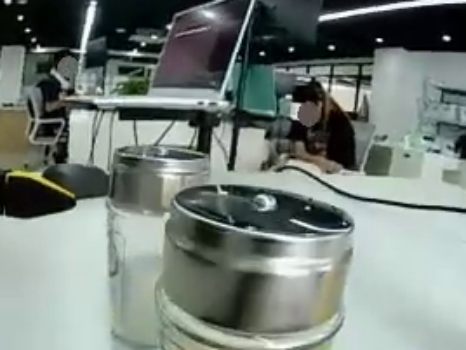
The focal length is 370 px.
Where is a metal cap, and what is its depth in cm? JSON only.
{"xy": [258, 258], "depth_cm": 7.1}
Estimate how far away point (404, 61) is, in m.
5.148
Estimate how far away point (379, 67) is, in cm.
541.7
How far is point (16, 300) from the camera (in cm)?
18.5
